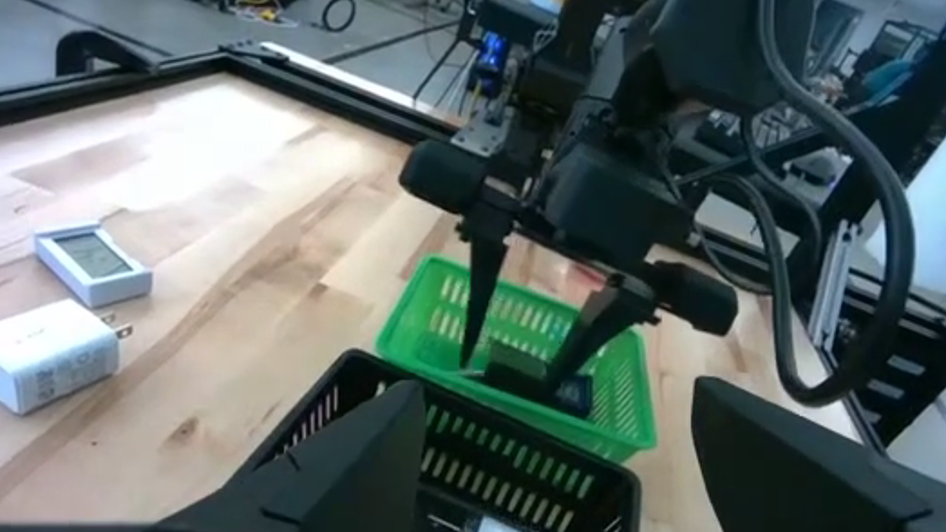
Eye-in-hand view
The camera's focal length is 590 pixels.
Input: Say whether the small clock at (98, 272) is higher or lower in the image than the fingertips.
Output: higher
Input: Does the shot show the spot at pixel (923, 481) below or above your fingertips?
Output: below
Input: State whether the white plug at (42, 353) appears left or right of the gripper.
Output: left
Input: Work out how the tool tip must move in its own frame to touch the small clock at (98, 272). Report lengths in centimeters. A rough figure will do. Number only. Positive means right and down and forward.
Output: (-24, 4, 21)
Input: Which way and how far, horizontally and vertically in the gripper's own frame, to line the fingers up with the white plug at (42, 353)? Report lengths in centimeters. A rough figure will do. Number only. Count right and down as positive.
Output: (-21, 5)
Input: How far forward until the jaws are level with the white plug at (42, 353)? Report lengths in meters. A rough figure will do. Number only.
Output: 0.13
